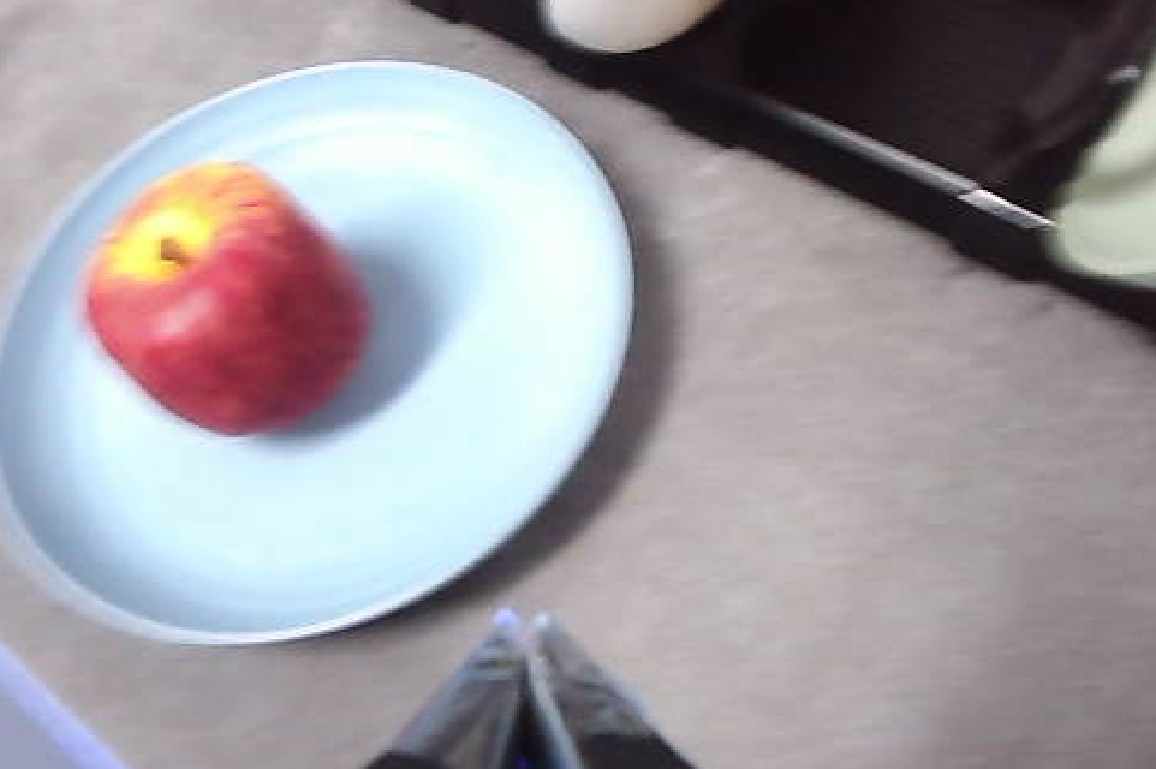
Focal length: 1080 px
Question: Would it be wrong to say the apple is in the left half of the picture?
(A) yes
(B) no
Answer: B

Question: From which side should air be blown at the apple to move it toward the photo's middle, right or left?
(A) right
(B) left
Answer: B

Question: Claim one says the blue plate at (477, 219) is the smaller object; claim two says the apple is the smaller object. Which is right, claim two or claim one?
(A) claim one
(B) claim two
Answer: B

